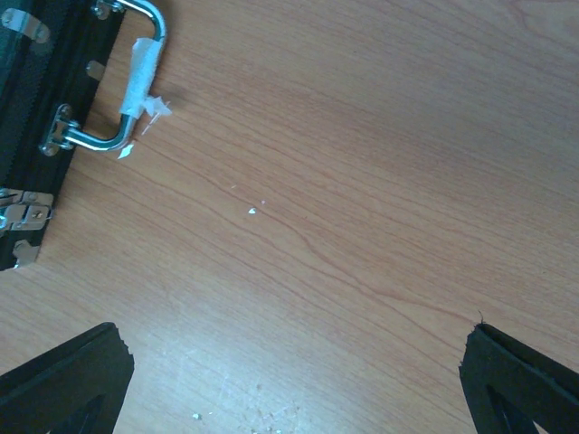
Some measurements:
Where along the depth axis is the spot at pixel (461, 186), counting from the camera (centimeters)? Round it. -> About 21 cm from the camera.
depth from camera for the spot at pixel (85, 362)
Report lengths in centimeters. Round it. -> It's 7 cm away.
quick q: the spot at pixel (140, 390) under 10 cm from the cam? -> No.
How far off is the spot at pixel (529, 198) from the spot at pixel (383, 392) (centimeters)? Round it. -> My estimate is 14 cm.
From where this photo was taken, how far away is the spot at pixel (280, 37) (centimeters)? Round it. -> Its depth is about 23 cm.
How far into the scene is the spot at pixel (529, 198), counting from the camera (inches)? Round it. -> Looks like 8 in.
